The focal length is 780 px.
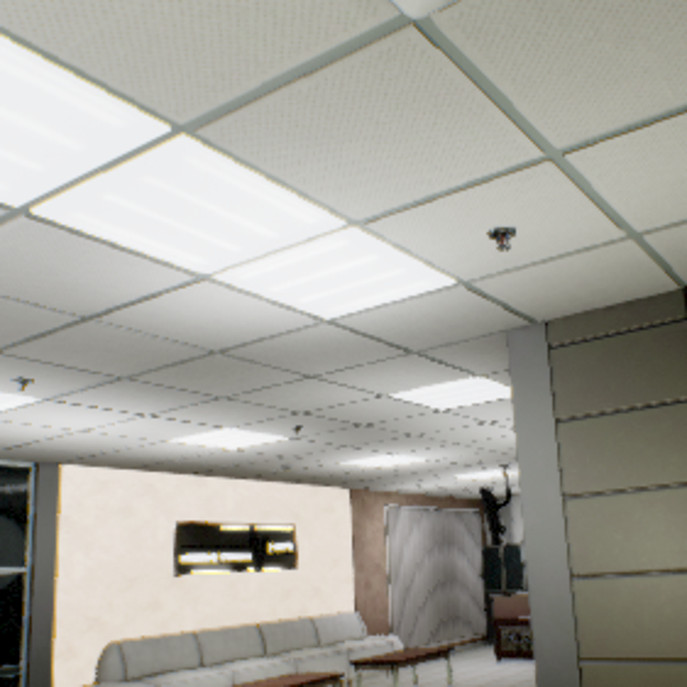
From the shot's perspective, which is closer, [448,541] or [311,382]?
[311,382]

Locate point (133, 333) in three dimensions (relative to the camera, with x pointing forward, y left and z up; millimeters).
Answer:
(5179, 1298, 40)

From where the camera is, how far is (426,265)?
4.21 metres

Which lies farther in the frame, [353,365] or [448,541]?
[448,541]

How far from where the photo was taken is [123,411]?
24.3 feet

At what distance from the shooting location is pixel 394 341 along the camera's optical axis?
18.0 feet

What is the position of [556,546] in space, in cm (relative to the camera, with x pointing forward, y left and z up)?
(475, -136, -129)

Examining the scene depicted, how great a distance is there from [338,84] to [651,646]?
11.7ft

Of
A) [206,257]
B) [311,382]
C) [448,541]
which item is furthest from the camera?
[448,541]

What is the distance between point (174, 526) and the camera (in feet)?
36.9

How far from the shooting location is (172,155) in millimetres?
3105

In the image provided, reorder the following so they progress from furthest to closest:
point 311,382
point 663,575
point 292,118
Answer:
point 311,382 > point 663,575 > point 292,118

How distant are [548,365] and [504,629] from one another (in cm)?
1024

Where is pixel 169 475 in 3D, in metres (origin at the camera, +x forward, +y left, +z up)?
(11.40, 2.40, -1.92)

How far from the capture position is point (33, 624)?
9.38 m

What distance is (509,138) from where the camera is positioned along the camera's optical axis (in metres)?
2.99

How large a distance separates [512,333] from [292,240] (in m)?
2.03

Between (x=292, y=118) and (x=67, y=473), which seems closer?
(x=292, y=118)

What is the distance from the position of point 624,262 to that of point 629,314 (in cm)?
71

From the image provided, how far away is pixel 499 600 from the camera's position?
45.8 ft

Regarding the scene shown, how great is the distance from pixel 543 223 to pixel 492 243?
0.30 metres

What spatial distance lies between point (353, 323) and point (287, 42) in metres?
2.75

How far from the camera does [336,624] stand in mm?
13032
